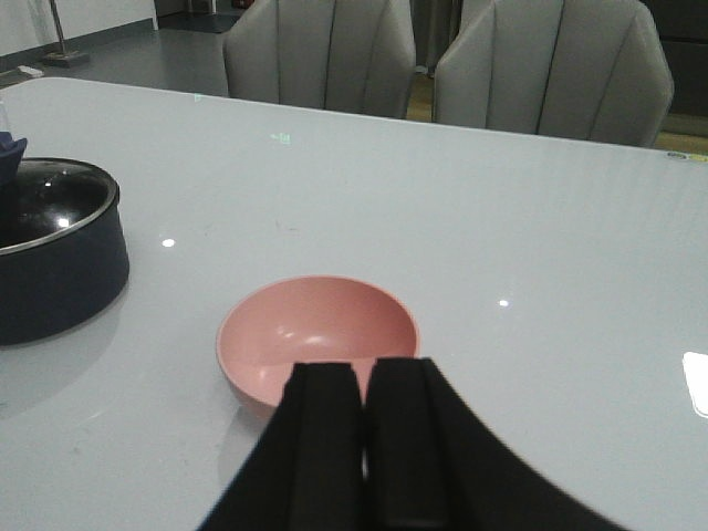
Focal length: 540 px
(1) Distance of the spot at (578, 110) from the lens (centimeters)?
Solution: 117.6
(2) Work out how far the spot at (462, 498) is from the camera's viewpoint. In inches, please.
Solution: 2.9
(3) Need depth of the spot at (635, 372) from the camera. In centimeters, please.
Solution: 41.9
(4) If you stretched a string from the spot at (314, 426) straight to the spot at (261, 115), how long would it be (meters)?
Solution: 0.853
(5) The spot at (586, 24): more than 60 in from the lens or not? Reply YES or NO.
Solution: NO
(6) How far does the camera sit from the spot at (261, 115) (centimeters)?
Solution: 89.2
